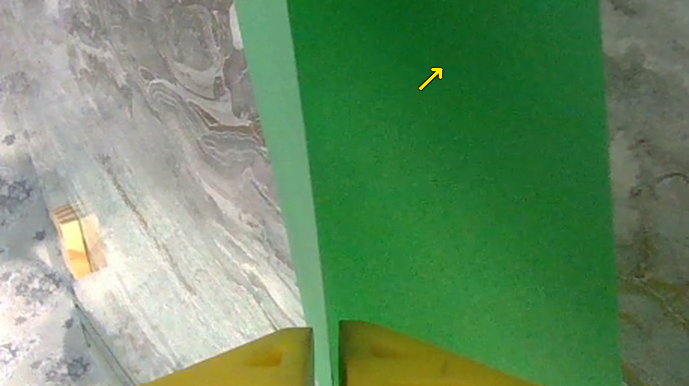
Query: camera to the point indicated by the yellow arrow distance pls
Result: 0.092m
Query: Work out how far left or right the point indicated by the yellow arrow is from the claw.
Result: right: 0.018m
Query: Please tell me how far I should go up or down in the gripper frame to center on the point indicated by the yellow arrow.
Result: up: 0.041m
